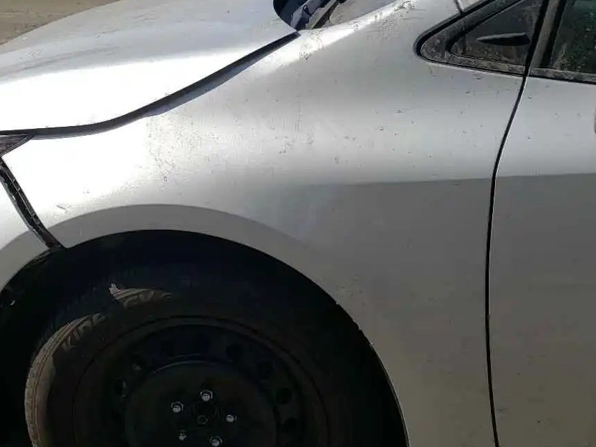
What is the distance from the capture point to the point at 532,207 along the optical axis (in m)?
1.90

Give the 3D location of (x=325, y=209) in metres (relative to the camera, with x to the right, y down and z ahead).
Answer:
(0.05, -0.03, 2.00)

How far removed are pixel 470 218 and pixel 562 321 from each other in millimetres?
262

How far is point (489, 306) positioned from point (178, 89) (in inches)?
30.6

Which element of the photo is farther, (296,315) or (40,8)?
(40,8)

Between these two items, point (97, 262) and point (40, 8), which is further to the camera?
point (40, 8)

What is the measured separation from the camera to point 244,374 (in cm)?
221

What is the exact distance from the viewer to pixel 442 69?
1997 millimetres

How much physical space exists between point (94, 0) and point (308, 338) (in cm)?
871

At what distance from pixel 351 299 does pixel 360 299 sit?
18 millimetres

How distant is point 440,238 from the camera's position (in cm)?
196

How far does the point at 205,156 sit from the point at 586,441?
0.95 metres

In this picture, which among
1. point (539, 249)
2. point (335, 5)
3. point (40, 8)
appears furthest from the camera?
point (40, 8)

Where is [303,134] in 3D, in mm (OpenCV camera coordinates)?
(10, -178, 2032)

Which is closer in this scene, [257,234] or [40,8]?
[257,234]

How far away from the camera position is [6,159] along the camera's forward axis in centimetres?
221

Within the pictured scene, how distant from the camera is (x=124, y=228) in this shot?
2.11 m

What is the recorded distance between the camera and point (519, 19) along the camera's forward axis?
1983 mm

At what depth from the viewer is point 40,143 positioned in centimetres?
219

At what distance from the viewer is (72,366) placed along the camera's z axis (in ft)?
7.34

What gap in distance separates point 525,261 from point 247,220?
1.78ft

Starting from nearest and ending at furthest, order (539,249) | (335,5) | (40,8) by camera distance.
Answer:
(539,249), (335,5), (40,8)

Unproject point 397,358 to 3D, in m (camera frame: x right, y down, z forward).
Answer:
(0.20, 0.27, 2.05)
